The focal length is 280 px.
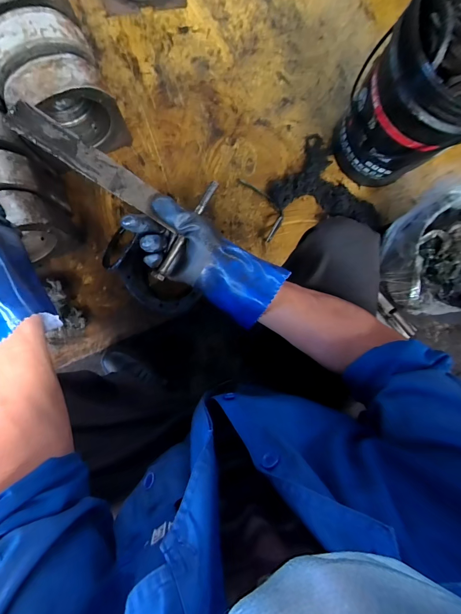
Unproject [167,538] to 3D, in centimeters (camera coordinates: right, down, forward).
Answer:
(-4.8, 17.6, 21.6)

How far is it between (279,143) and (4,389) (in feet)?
3.076

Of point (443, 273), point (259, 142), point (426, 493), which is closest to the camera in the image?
point (426, 493)

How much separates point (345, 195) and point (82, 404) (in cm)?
89.9

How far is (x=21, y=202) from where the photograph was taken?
24.00 inches

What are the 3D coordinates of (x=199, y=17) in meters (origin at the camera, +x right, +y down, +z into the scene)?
(-0.094, -0.890, 0.875)

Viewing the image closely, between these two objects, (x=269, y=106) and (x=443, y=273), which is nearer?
(x=443, y=273)

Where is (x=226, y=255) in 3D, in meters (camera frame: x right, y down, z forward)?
(-0.005, -0.066, 0.363)

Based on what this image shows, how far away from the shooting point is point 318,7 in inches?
36.41

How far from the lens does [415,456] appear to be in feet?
0.855

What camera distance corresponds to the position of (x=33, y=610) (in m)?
0.222

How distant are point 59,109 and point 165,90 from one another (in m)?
0.307

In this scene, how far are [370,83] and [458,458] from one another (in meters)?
0.834

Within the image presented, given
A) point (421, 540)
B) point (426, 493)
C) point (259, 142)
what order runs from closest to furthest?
point (421, 540), point (426, 493), point (259, 142)

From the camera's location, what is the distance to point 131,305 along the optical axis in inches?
32.58

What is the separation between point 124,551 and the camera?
0.299 metres

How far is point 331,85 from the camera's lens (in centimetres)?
93.0

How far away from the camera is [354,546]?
0.604 feet

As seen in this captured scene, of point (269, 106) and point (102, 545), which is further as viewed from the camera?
point (269, 106)

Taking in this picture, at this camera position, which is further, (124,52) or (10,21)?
(124,52)

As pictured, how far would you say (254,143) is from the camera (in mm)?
881

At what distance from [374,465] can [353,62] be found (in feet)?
3.974

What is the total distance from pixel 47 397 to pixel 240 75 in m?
1.022
